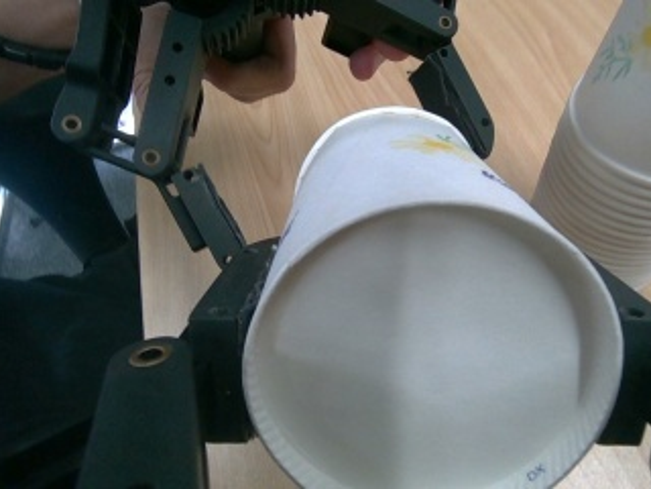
**Question:** Can you tell how far the spot at pixel 186,161 is from the camera?
**Answer:** 0.331 m

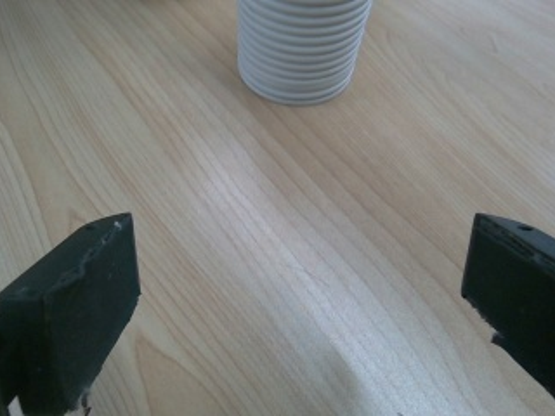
**Question:** Can you tell how far the spot at pixel 9,352 is from the camera?
**Answer:** 0.059 m

